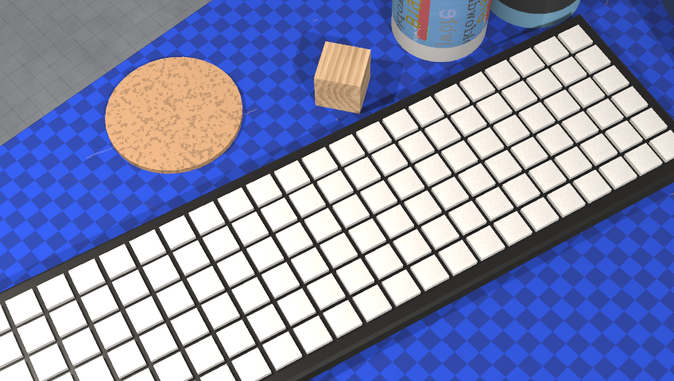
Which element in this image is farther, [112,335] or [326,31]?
[326,31]

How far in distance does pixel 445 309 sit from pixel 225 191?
14.8 cm

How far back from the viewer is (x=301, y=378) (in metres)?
0.550

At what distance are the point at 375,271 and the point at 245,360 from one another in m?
0.089

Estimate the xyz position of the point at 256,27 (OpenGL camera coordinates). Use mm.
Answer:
(-55, 111, -686)

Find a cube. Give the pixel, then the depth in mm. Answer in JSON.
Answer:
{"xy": [342, 77], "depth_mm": 628}

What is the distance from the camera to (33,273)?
1.956ft

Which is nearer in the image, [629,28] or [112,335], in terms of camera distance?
[112,335]

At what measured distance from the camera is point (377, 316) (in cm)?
56.4

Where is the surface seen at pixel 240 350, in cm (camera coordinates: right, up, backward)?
(-5.3, -8.8, -55.3)

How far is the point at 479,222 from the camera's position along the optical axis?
0.590m

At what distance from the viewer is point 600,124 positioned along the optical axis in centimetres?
62.3

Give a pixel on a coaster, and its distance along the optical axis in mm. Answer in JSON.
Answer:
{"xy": [174, 115], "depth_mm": 646}

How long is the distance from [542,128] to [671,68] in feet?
0.358

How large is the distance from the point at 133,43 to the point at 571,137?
1.020 metres

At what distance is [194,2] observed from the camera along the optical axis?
155.6 cm

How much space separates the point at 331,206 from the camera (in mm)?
600

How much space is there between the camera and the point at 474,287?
58.1 centimetres

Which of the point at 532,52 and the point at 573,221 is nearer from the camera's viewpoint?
the point at 573,221
